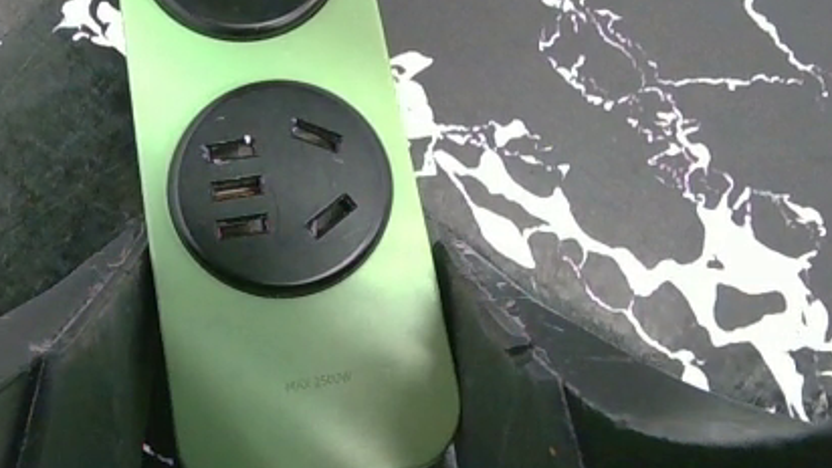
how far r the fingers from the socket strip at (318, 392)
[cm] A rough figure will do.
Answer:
around 3 centimeters
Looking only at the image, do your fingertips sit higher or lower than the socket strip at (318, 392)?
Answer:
higher
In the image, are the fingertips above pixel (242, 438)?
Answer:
yes
